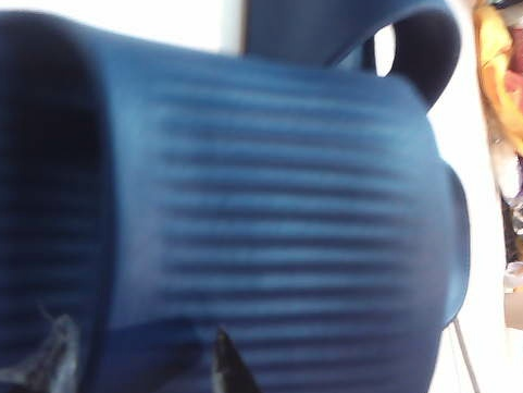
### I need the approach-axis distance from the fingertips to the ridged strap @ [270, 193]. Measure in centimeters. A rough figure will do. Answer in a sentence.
Moving straight along its axis, the tool tip reaches the level of the ridged strap @ [270, 193] after 3 cm.

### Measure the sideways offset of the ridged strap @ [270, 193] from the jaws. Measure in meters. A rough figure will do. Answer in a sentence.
The off-center distance of the ridged strap @ [270, 193] from the gripper centerline is 0.03 m right.

